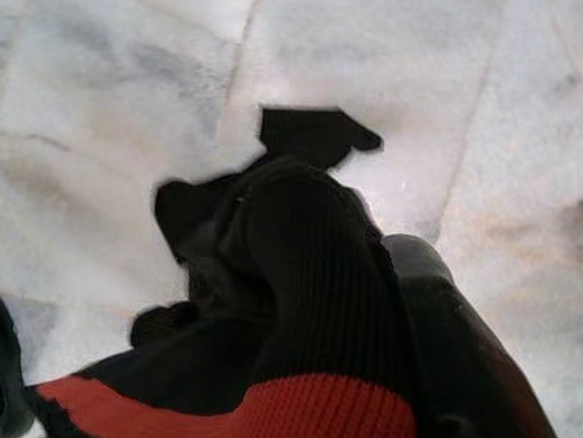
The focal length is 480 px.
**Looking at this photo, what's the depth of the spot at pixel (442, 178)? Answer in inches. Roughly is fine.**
That's 25 in.

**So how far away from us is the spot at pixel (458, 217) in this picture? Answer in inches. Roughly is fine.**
That's 26 in.

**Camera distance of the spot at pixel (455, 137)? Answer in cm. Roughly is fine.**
Somewhere near 65 cm.

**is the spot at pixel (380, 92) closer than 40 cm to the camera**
No.

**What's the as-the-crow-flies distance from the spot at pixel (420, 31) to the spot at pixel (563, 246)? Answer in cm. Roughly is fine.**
~35 cm

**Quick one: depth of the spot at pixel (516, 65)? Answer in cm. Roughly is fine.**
Looks like 66 cm.

